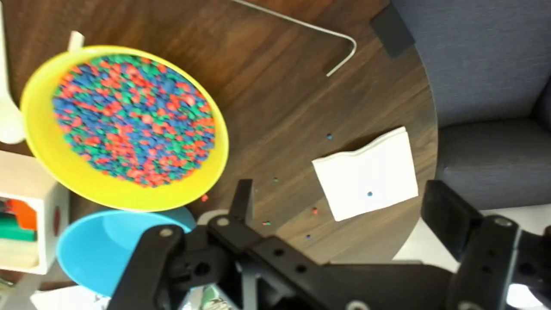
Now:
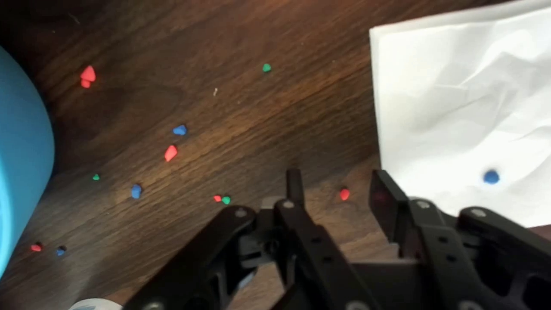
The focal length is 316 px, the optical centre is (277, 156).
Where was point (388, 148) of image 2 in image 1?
[329, 193]
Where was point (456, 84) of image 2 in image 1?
[348, 170]
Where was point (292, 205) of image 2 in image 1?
on the gripper
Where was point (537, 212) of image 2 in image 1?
[392, 200]
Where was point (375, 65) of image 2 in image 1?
[316, 170]
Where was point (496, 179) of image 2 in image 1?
[373, 194]
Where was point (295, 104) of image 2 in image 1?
[289, 188]
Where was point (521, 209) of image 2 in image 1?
[385, 201]
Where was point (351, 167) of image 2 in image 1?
[316, 202]
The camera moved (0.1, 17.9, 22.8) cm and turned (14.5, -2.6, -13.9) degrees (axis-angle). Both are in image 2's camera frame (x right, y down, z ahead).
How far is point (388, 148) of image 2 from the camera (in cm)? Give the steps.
Match in image 1: (329, 193)
Lens distortion: small
Without the rotation = (329, 193) rotated by (-14.5, 2.6, 13.9) degrees = (327, 293)
Parallax in y = 293 - 148 = 145 px
Pixels from centre = 293 - 156 = 137 px
Depth = (focal length · move down - pixels from centre · move ahead) / parallax = (316 · 17.9 - 137 · 22.8) / 145 = (5656.4 - 3123.6) / 145 = 2532.8 / 145 = 17.5 cm
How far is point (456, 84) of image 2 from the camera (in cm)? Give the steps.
Match in image 1: (348, 170)
Lens distortion: small
Without the rotation = (348, 170) rotated by (-14.5, 2.6, 13.9) degrees = (351, 273)
Parallax in y = 273 - 84 = 189 px
Pixels from centre = 273 - 156 = 117 px
Depth = (focal length · move down - pixels from centre · move ahead) / parallax = (316 · 17.9 - 117 · 22.8) / 189 = (5656.4 - 2667.6) / 189 = 2988.8 / 189 = 15.8 cm
